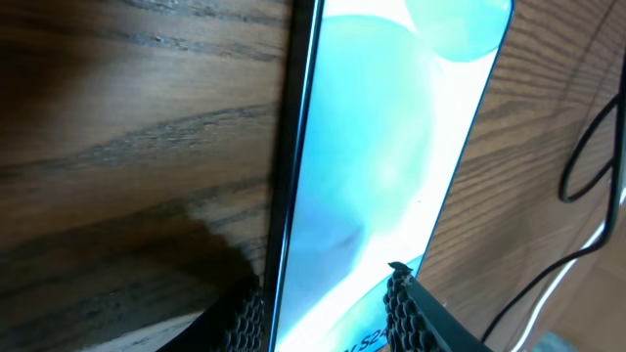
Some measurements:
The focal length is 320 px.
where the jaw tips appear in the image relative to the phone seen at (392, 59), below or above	below
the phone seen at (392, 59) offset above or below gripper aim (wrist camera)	6cm up
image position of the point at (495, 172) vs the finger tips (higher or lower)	higher
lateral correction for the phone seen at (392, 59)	right
